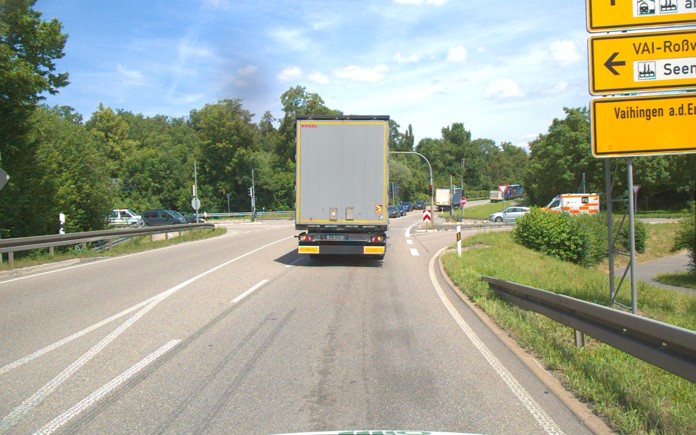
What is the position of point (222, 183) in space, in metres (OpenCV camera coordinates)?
(-16.72, -3.67, 74.38)

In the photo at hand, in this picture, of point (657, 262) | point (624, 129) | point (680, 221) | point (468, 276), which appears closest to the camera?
point (624, 129)

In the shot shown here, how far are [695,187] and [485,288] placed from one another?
63.8 metres

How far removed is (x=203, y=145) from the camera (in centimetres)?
7411

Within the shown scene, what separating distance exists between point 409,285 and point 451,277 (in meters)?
1.52

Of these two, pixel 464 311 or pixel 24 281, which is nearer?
pixel 464 311

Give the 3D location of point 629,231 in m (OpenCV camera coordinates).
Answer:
(17.03, 1.02, 36.09)

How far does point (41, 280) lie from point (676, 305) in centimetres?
1252

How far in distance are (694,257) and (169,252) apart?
2161 centimetres

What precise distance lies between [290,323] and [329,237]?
796 cm

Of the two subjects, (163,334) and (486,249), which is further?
(486,249)

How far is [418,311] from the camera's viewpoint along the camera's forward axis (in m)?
9.04

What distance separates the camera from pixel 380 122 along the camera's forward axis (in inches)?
617

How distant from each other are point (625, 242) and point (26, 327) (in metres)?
35.7

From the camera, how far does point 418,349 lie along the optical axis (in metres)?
6.71

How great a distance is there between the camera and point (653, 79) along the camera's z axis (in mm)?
7688

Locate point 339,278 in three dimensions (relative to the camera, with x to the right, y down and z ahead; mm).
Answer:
(-322, 1416, 13540)

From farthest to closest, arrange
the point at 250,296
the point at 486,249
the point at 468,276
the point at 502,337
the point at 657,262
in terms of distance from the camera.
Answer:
the point at 657,262 > the point at 486,249 > the point at 468,276 > the point at 250,296 > the point at 502,337

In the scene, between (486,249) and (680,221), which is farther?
(680,221)

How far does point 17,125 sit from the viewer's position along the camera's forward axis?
670 inches

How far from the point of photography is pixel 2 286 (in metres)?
11.7

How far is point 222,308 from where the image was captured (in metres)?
9.36

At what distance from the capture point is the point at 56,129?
106 feet
